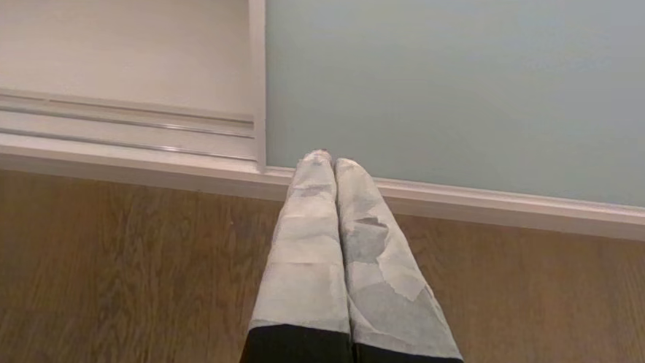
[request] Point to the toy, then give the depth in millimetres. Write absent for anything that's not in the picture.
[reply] absent
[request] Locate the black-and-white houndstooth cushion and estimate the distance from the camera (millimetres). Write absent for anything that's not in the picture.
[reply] absent
[request] Locate the door and estimate the distance from the camera (millimetres). Write absent for anything that's not in the picture.
[reply] (503, 64), 495 mm
